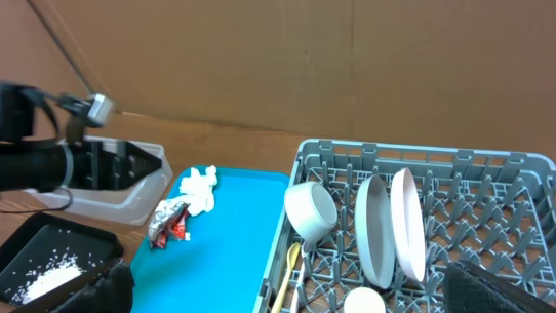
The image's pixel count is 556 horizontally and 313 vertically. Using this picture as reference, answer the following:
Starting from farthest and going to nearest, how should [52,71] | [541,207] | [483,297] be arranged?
[52,71] → [541,207] → [483,297]

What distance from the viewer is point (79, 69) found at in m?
1.063

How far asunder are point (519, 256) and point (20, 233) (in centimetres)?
105.2

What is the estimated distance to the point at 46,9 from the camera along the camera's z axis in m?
0.915

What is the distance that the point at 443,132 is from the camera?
0.755 meters

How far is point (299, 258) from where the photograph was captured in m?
0.640

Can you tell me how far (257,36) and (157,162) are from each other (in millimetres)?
381

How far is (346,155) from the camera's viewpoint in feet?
2.402

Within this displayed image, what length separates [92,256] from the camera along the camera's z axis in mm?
741

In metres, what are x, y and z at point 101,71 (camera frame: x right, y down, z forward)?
(-0.540, -0.260, 1.025)

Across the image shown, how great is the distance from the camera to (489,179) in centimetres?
65.5

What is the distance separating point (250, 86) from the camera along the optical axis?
0.849 meters

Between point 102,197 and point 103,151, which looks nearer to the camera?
point 103,151

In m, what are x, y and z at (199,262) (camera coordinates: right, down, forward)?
(-0.162, 0.219, 0.693)

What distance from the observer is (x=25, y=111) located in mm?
375

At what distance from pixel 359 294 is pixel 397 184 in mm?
172

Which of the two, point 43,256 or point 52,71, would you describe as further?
point 52,71

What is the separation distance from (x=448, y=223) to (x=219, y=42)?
636 mm

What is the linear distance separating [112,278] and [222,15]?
0.726m

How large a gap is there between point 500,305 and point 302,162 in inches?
25.58

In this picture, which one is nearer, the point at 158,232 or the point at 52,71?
the point at 158,232

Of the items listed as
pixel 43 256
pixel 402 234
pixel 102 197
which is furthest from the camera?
pixel 102 197

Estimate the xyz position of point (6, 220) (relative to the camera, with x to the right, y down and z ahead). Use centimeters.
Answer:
(-69.3, 16.3, 86.3)
